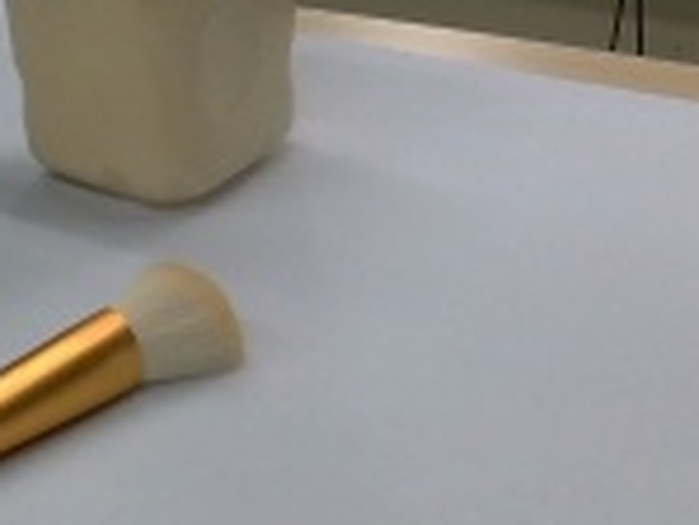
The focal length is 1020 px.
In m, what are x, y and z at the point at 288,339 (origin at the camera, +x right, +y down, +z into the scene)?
(-0.018, 0.021, 0.285)

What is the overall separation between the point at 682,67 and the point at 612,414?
30.6cm

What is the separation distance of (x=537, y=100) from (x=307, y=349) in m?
0.197

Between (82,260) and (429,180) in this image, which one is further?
(429,180)

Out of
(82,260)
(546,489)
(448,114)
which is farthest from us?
(448,114)

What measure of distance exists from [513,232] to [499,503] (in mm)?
123

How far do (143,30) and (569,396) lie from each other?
16.1cm

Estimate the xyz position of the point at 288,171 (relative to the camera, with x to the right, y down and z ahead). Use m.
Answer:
(-0.023, -0.034, 0.375)

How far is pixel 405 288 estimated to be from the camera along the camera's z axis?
30.9 cm

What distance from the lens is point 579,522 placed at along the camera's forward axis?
231mm

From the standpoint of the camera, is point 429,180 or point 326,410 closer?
point 326,410

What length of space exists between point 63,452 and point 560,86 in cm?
28.4

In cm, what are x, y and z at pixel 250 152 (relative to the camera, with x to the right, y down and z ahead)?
(-3.6, -3.9, 36.0)

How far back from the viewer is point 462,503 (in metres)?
0.234

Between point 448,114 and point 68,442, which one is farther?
point 448,114

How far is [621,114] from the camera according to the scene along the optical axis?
0.421 m

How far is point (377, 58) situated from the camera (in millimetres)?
478

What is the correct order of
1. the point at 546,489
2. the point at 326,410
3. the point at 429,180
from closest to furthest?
the point at 546,489, the point at 326,410, the point at 429,180

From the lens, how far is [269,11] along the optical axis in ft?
1.124

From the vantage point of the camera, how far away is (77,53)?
1.050 feet

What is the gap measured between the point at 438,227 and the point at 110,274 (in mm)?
107

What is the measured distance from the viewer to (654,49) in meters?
1.537

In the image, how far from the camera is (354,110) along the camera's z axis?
424 mm
